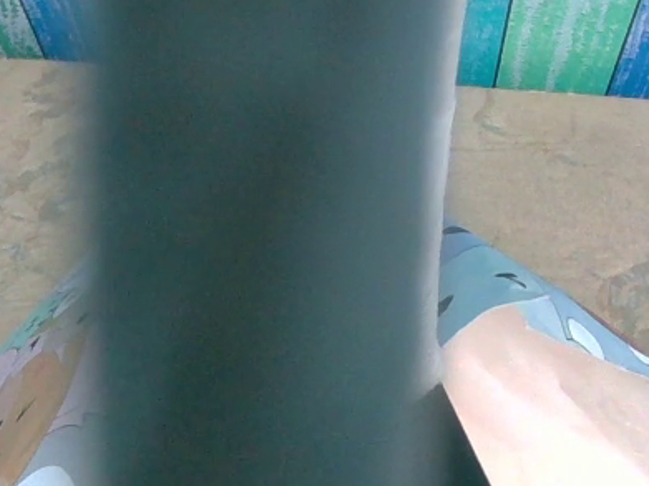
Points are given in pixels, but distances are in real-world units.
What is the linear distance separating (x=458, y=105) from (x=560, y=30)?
0.097 m

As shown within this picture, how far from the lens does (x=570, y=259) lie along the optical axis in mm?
405

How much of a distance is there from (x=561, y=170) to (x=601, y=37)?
11.8 cm

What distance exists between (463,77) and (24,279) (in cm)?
35.1

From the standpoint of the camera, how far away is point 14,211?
449mm

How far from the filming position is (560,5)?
45.5 cm

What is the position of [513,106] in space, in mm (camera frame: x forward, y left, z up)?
(488, -148, 106)

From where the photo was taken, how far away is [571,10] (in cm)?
45.7

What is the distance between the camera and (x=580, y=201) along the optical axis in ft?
1.417

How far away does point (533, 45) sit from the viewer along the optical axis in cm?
48.5

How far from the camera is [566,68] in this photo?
1.632ft

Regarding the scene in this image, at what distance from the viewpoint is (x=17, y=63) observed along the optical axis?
538 millimetres

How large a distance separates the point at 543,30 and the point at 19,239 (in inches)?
15.64

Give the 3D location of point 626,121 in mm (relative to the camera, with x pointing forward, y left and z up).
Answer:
(473, -234, 93)

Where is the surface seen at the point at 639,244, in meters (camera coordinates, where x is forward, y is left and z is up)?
(0.408, -0.208, -0.002)

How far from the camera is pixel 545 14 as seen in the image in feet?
1.518
